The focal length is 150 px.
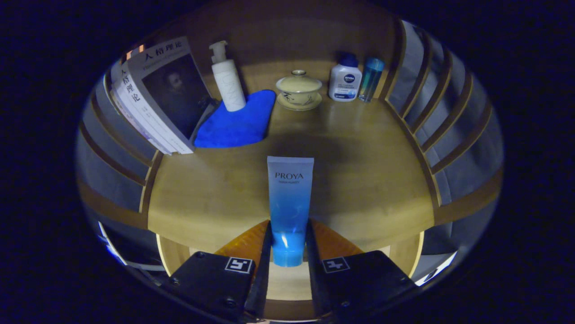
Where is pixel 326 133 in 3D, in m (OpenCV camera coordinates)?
(0.058, -0.057, 0.231)

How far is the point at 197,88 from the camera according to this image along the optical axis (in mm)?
207

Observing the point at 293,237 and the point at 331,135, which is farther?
the point at 331,135

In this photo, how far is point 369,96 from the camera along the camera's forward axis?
0.862ft

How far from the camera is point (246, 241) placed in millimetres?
93

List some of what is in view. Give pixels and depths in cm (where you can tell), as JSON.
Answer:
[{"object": "wooden countertop", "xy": [359, 180], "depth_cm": 18.6}, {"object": "blue cloth", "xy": [238, 121], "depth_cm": 23.3}, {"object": "white pump bottle", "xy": [228, 81], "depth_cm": 19.7}, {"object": "blue cap", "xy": [348, 60]}, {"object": "slim teal bottle", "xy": [371, 78], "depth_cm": 21.7}, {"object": "blue-and-white squeeze tube", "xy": [289, 198], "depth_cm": 11.3}]

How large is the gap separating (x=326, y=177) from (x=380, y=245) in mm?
138

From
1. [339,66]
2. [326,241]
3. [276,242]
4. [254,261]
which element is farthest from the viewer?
[339,66]

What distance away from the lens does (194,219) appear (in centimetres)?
16.0

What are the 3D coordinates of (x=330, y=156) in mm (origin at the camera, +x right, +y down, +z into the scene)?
(58, -12, 207)

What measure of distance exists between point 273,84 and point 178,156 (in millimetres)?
259

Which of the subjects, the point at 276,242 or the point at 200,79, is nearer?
the point at 276,242

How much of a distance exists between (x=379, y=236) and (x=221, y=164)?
25.9cm

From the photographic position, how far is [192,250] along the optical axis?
134 millimetres

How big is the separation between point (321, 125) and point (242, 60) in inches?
8.35

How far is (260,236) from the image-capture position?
10.3 centimetres

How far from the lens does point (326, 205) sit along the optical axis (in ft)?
0.56

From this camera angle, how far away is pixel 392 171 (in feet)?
0.62
